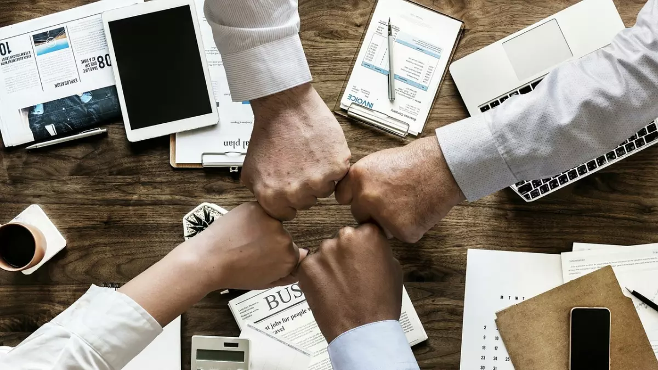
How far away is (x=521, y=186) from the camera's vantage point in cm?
109

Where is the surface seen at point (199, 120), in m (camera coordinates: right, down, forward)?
(-0.28, -0.14, 1.17)

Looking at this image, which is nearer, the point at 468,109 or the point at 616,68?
the point at 616,68

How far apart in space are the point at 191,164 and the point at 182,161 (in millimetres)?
20

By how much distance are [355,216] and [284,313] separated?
27cm

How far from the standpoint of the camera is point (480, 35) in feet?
3.77

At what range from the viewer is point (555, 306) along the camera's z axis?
1.08 meters

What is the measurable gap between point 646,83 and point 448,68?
402mm

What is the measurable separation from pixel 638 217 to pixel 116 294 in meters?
1.03

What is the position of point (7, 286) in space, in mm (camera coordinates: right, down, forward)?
(-716, 226, 1187)

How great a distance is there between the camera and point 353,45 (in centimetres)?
117

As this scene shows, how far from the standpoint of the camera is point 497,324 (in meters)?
1.09

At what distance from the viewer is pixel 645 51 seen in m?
0.84

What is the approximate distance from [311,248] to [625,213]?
66 cm

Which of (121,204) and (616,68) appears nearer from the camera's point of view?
(616,68)

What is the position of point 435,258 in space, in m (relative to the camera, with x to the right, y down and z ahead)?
(0.23, 0.16, 1.13)

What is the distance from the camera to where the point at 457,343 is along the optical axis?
3.65 ft

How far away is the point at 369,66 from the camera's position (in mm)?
1165

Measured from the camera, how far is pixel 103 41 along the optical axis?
3.93ft

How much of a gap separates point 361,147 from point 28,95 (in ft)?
2.51
